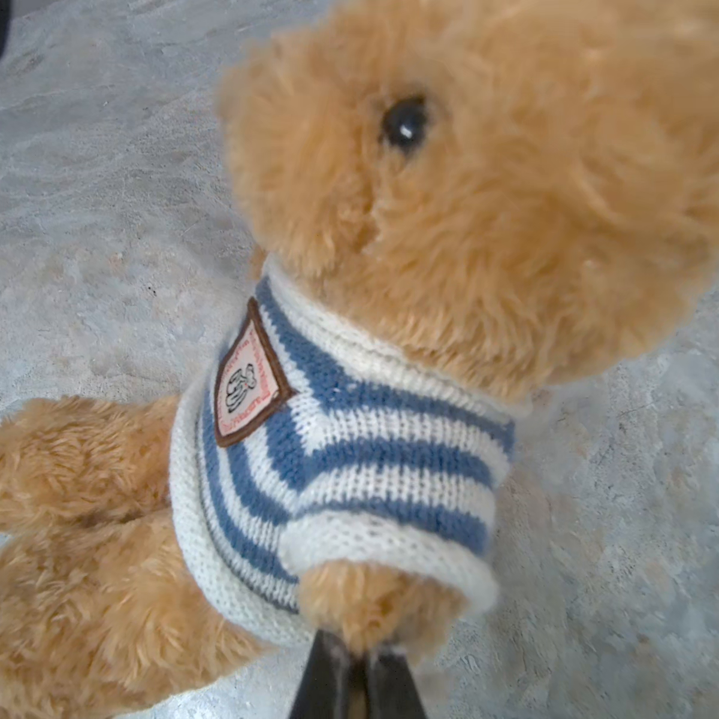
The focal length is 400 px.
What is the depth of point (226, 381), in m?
0.128
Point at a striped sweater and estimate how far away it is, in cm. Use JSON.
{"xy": [337, 455], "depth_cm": 9.0}
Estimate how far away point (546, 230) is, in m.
0.076
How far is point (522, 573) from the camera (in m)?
0.198
